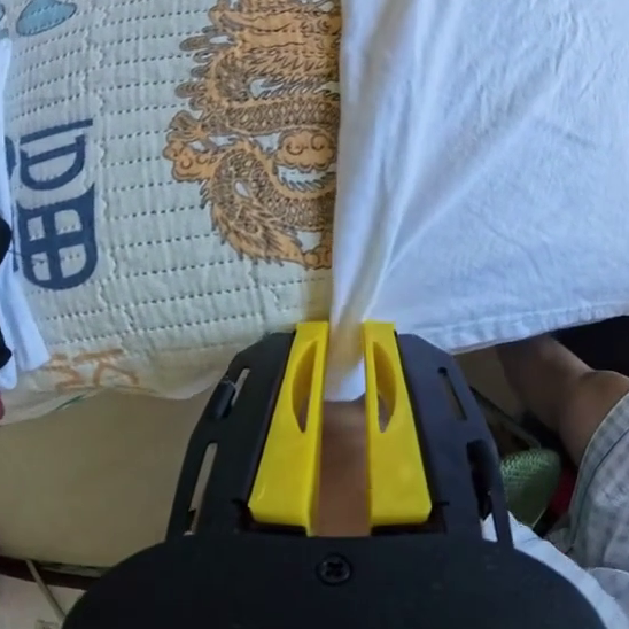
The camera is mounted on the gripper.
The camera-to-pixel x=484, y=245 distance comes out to 0.193 m.
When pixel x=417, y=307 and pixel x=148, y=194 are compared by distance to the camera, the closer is pixel x=148, y=194.
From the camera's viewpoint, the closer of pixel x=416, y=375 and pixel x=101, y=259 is pixel x=416, y=375.
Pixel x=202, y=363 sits 0.162 m from the camera.
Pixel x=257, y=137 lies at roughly 0.144 m from the camera.
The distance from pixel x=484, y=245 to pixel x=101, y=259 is 0.223 m.
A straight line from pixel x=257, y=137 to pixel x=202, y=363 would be 0.117 m long.
